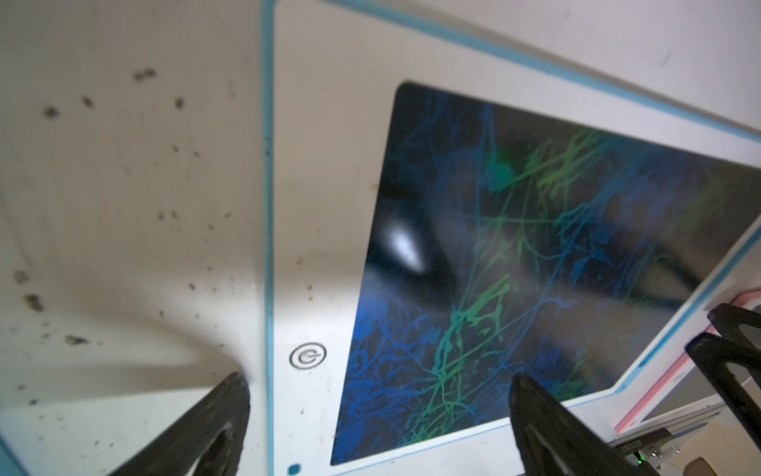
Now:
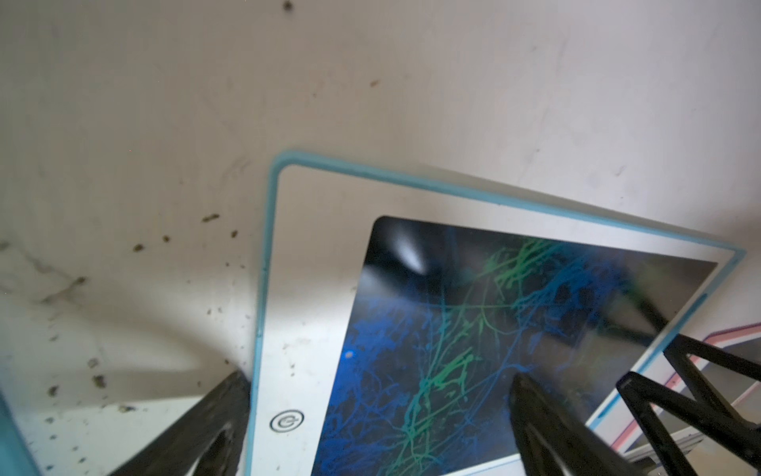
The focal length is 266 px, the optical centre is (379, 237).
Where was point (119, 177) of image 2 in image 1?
[19, 4]
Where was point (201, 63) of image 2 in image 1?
out of view
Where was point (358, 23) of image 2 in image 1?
out of view
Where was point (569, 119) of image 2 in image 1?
out of view
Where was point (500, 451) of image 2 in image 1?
hidden
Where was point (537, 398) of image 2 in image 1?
on the gripper
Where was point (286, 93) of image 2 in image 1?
out of view
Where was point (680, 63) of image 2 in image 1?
out of view
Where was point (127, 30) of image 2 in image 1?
out of view
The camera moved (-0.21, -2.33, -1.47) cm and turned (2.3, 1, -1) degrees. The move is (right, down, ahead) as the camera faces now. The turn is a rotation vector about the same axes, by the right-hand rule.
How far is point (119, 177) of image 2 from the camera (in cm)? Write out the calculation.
Match in image 1: (19, 4)
Lens distortion: small, but non-square pixels can throw off triangulation
Depth ≈ 6.0 cm
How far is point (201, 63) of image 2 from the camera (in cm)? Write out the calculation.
Match in image 1: out of view, so can't triangulate
Depth ≈ 5.6 cm
